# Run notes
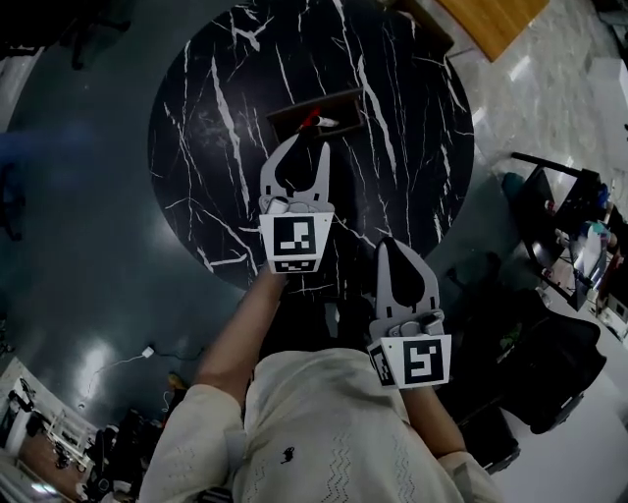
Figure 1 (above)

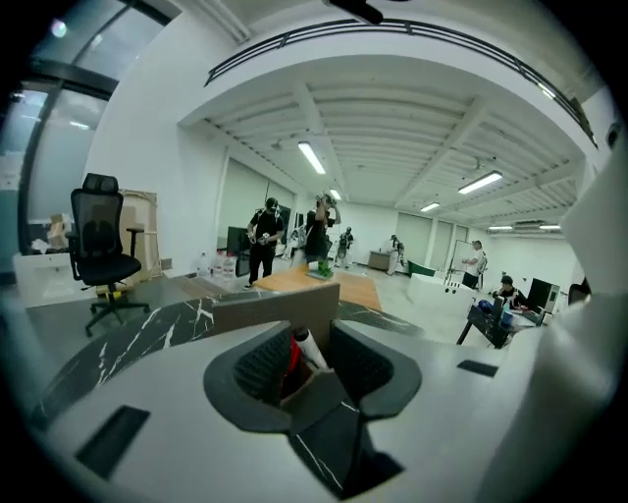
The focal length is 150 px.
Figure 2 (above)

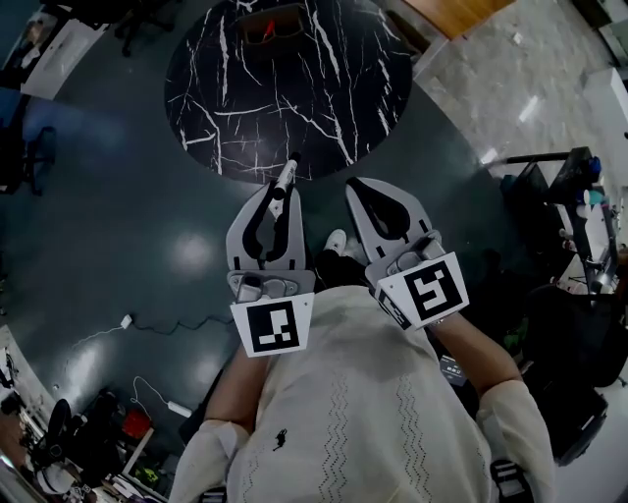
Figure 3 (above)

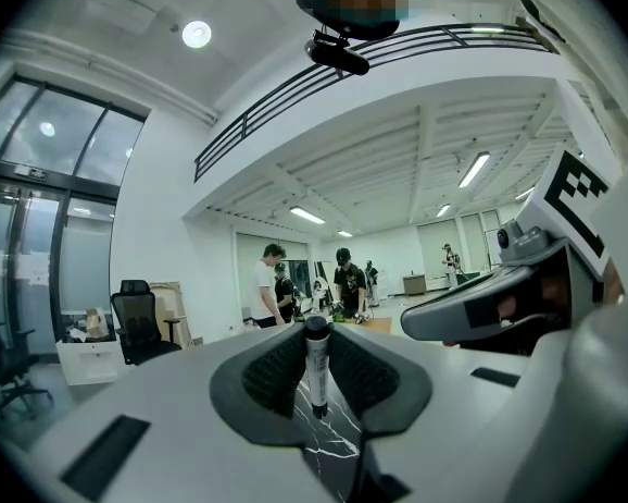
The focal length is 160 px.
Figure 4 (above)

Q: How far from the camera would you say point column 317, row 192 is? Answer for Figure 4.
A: About 10.1 ft from the camera.
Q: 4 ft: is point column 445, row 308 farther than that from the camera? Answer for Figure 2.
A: Yes
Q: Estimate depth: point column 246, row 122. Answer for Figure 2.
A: 6.4 ft or so.
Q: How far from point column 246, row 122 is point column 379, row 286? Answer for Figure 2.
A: Around 16.1 ft.
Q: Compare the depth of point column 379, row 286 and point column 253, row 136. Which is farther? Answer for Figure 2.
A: Point column 379, row 286 is deeper.
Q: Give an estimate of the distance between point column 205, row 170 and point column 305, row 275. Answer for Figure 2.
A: Roughly 9.0 ft in a straight line.
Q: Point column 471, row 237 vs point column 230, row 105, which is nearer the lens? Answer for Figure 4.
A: Point column 230, row 105, it seems.
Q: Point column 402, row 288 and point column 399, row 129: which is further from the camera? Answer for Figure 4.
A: Point column 402, row 288 is further.
